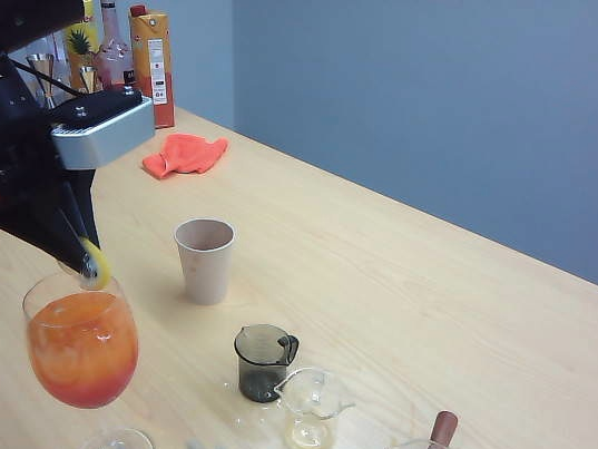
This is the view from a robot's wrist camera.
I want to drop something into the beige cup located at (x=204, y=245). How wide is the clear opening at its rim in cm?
7 cm
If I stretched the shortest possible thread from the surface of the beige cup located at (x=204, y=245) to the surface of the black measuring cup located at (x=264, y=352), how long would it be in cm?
11 cm
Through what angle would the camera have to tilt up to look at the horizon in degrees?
31 deg
